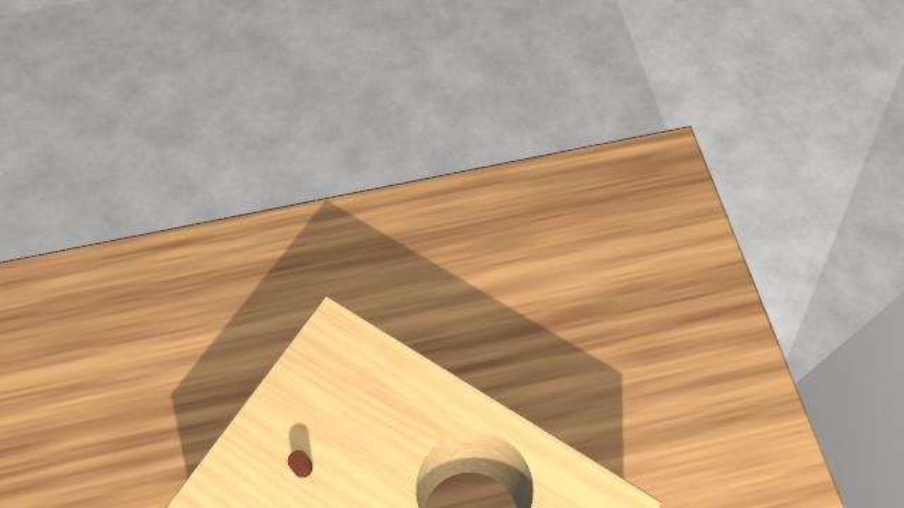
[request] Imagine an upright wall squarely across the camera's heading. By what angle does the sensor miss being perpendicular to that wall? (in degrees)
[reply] 25
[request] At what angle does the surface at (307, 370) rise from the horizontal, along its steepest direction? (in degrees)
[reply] 0
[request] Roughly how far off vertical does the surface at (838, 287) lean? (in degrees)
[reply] 90
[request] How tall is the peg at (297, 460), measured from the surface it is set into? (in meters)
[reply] 0.01
